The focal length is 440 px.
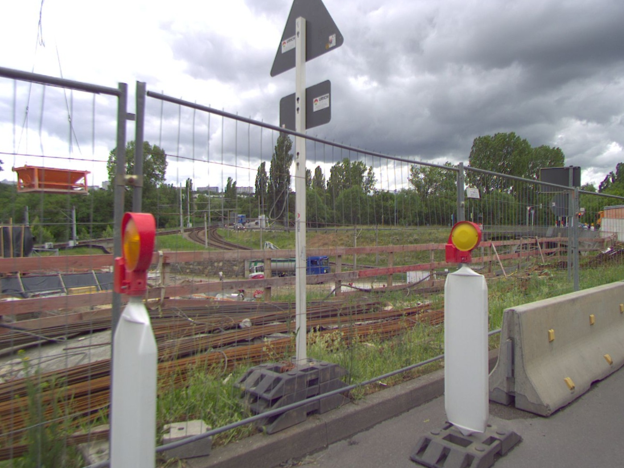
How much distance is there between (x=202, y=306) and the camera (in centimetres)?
3835

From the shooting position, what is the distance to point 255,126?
272cm

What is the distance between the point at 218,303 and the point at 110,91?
134 ft

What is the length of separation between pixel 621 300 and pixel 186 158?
5.69 meters

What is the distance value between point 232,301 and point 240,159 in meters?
39.7

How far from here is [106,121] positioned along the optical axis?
205cm

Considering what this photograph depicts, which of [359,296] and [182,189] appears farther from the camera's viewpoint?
[359,296]

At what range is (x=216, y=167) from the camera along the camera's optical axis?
2492 mm

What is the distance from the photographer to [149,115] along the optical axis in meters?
2.12

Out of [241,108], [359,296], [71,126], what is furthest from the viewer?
[71,126]

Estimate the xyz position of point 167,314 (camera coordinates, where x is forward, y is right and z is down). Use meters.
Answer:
(36.76, -11.95, 6.44)

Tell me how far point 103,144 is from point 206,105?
587mm

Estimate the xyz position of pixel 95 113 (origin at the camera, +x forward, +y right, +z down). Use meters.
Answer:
(2.11, -1.04, -0.55)

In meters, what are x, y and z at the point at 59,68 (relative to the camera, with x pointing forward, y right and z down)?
(1.85, -1.07, -0.67)

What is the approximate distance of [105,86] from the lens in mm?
2054

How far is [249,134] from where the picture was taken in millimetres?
2556

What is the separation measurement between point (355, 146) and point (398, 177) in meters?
0.64

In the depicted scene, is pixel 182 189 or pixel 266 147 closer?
pixel 182 189

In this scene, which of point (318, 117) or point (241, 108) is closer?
point (241, 108)

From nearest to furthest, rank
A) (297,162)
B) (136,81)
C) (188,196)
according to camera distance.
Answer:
(136,81)
(188,196)
(297,162)

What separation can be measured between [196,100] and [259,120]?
0.46m

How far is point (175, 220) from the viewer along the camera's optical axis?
152 centimetres

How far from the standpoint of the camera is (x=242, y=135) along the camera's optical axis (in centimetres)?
268
